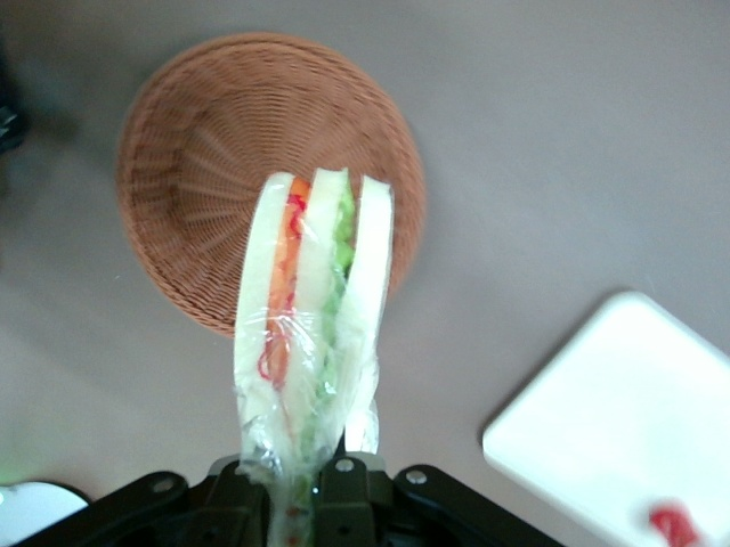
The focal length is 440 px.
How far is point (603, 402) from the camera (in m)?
0.531
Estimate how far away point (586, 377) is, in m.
0.521
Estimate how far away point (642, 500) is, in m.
0.575
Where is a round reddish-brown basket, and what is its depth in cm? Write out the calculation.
Pixel: (246, 107)
Opposite edges: (122, 213), (411, 138)
Size in pixels = sqrt((411 - 122)^2 + (213 - 138)^2) = 299 px
Real size: about 28.7 cm
Distance = focal length * real size / size in pixels = 440 * 28.7 / 299 = 42.2 cm
